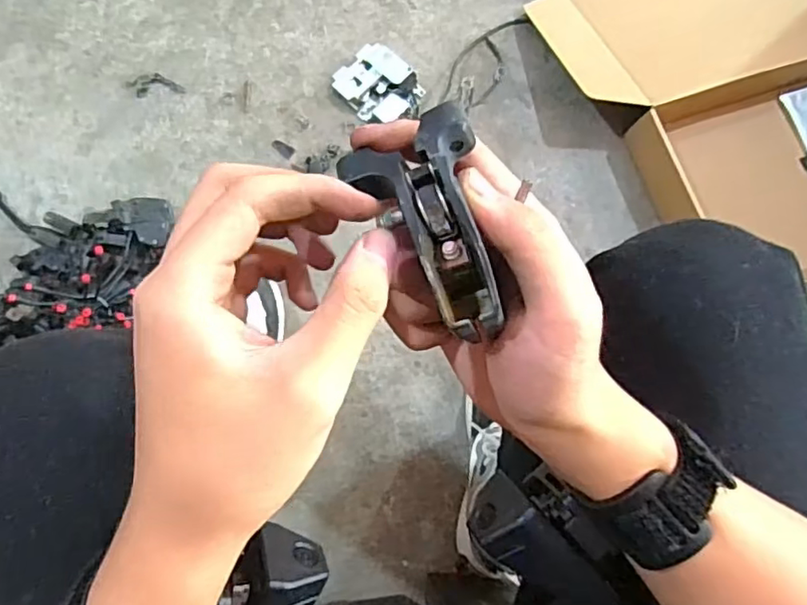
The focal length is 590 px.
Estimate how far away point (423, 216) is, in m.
0.19
